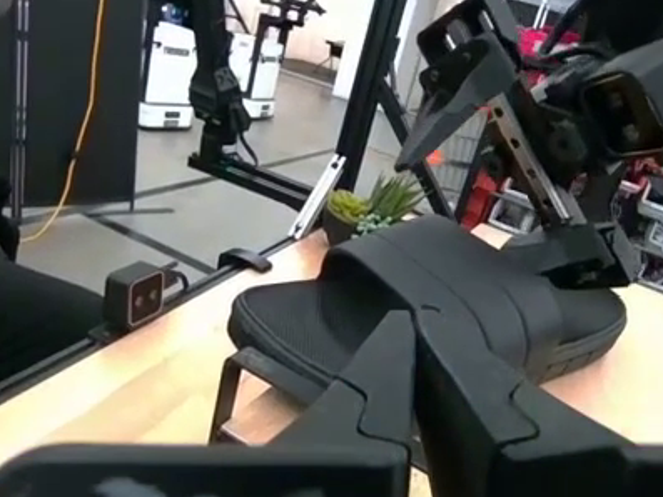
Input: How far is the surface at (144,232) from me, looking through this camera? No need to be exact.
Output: 2.4 metres
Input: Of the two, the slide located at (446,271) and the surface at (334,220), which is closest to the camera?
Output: the slide located at (446,271)
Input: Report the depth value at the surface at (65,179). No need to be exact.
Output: 2.3 metres
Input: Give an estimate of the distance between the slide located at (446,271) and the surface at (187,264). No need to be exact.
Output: 2.1 metres
